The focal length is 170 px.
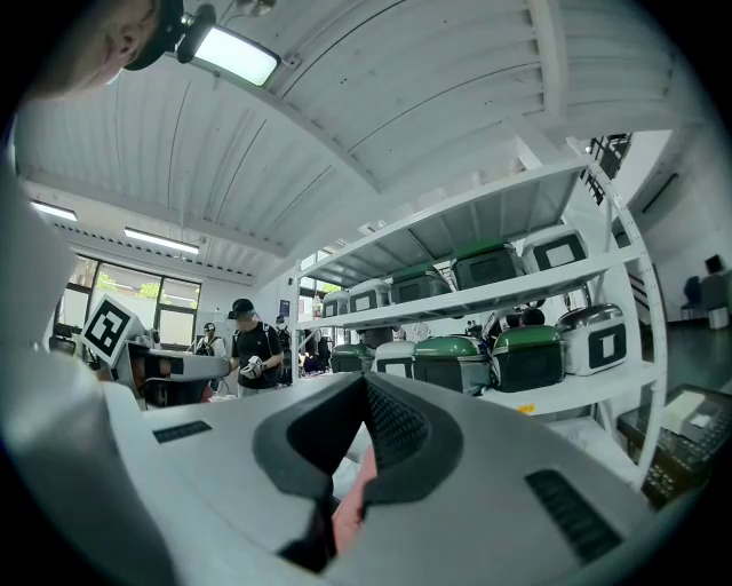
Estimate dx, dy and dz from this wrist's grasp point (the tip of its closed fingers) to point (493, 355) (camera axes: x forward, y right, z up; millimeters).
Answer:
(491, 531, -218)

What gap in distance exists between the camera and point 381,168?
1521 millimetres

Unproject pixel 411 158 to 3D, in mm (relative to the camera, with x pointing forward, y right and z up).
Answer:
(1397, 423, 1262)

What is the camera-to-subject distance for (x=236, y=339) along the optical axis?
5.015ft

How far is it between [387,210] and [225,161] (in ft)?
5.679

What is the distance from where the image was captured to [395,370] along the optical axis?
914 mm

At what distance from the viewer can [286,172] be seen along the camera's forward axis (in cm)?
145.3

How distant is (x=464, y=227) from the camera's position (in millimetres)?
869

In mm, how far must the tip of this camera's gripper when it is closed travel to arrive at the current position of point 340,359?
1134

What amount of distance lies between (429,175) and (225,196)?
7.390 ft

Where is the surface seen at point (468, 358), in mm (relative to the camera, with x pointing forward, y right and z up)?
(602, 402, -273)

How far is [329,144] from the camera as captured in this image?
113.5 centimetres

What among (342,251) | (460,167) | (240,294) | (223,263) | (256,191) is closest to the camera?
(342,251)

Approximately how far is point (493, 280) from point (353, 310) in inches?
32.92

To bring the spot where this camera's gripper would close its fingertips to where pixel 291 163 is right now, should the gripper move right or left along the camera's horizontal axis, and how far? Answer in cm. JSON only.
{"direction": "left", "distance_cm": 72.2}

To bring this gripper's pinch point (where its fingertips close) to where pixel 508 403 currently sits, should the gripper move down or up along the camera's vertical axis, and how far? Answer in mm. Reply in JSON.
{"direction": "down", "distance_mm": 335}

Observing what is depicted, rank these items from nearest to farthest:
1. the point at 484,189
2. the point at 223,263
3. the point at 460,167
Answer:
the point at 484,189 < the point at 460,167 < the point at 223,263

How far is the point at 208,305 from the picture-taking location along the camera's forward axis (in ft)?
10.094

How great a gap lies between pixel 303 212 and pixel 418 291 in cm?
191.4

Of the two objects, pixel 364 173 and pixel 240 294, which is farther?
pixel 240 294

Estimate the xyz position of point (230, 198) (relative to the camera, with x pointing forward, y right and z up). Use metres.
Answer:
(1.612, -1.640, 1.100)

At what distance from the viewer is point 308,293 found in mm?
5099

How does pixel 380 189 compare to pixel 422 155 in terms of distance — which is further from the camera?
pixel 380 189

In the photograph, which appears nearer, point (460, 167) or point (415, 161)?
point (460, 167)

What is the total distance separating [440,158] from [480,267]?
1.289m

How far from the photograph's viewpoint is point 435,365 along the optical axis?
0.684 metres

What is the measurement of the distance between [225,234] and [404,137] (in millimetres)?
2610
